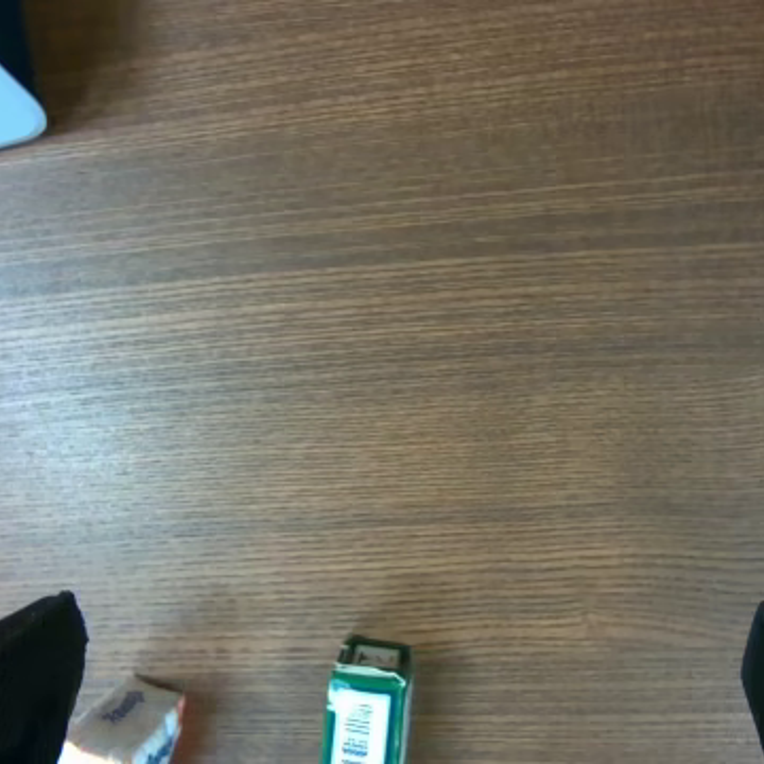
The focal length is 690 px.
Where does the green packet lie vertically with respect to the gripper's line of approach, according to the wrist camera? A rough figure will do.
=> 11cm down
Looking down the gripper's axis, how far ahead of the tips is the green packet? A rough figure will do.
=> 9cm
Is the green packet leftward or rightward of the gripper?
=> left
